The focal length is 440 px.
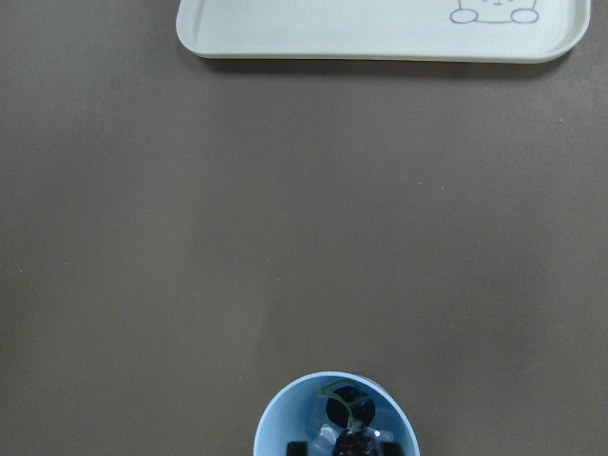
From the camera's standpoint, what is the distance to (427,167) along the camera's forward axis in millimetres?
303

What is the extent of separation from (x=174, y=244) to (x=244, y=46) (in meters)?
0.169

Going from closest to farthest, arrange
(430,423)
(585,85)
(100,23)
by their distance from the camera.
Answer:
(430,423)
(585,85)
(100,23)

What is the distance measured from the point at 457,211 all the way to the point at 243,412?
196 millimetres

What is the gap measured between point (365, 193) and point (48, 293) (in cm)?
25.8

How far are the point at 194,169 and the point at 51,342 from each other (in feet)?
0.562

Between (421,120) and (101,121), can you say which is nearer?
(421,120)

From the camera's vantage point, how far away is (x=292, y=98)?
1.107 ft

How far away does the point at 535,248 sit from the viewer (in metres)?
0.277

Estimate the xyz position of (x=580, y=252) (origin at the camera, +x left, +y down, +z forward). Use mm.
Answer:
(-171, 16, 271)

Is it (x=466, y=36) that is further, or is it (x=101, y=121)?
(x=101, y=121)

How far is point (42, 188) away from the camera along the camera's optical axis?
369mm

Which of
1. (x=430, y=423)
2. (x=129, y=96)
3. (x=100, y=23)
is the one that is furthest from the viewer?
(x=100, y=23)

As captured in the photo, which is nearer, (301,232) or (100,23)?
(301,232)

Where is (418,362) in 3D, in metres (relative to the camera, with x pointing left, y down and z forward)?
(-0.072, 0.086, 0.278)

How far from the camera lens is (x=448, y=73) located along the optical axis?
315 millimetres

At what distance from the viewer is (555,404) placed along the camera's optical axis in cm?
25.7

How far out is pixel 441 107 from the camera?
12.21 inches

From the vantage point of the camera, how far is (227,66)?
0.356 m

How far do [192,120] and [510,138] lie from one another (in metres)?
0.237

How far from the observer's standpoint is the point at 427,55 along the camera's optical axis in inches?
12.37

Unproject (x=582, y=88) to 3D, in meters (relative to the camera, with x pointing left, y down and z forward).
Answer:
(-0.185, -0.092, 0.292)

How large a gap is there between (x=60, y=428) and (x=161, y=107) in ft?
0.840
